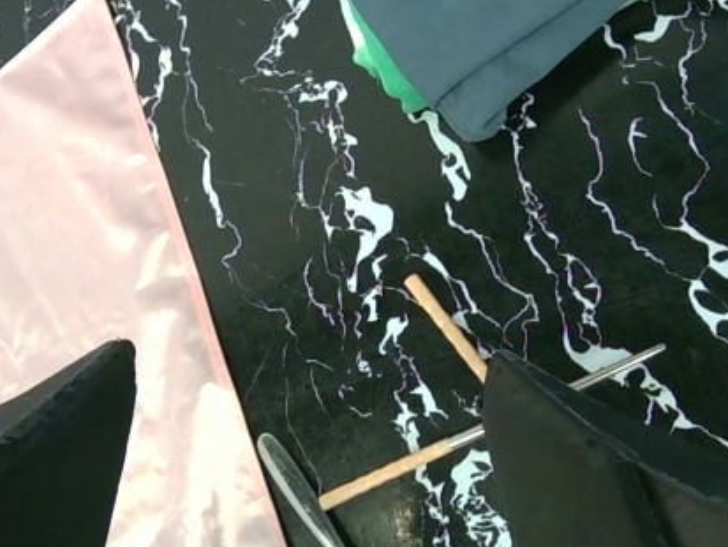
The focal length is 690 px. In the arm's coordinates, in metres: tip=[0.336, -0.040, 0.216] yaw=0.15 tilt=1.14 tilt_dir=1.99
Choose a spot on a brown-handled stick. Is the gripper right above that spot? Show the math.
Brown-handled stick: pixel (416, 286)
Spot straight below the gripper: (528, 387)
Error right in the picture ≈ -0.050 m
Error up in the picture ≈ 0.051 m
Picture right, in the arm's axes = (cos(yaw), sin(yaw)) = (cos(0.15), sin(0.15)) = (0.989, 0.149)
Picture up, in the arm's axes = (-sin(yaw), cos(yaw)) = (-0.149, 0.989)
Move = error right * picture right + error up * picture up = -0.050 * (0.989, 0.149) + 0.051 * (-0.149, 0.989) = (-0.057, 0.043) m
New position = tip + move = (0.336, -0.040) + (-0.057, 0.043) = (0.279, 0.003) m
Length of the move = sqrt((-0.057)^2 + 0.043^2) = 0.071 m
Lined up (within 0.02 m)? 0.071 >= 0.02, so no
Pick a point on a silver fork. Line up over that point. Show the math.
Silver fork: pixel (284, 472)
Spot straight below the gripper: (528, 387)
Error right in the picture ≈ -0.135 m
Error up in the picture ≈ -0.042 m
Picture right, in the arm's axes = (cos(yaw), sin(yaw)) = (cos(0.15), sin(0.15)) = (0.989, 0.149)
Picture up, in the arm's axes = (-sin(yaw), cos(yaw)) = (-0.149, 0.989)
Move = error right * picture right + error up * picture up = -0.135 * (0.989, 0.149) + (-0.042) * (-0.149, 0.989) = (-0.127, -0.062) m
New position = tip + move = (0.336, -0.040) + (-0.127, -0.062) = (0.209, -0.102) m
Length of the move = sqrt((-0.127)^2 + (-0.062)^2) = 0.141 m
Already lined up (within 0.02 m)? 0.141 >= 0.02, so no
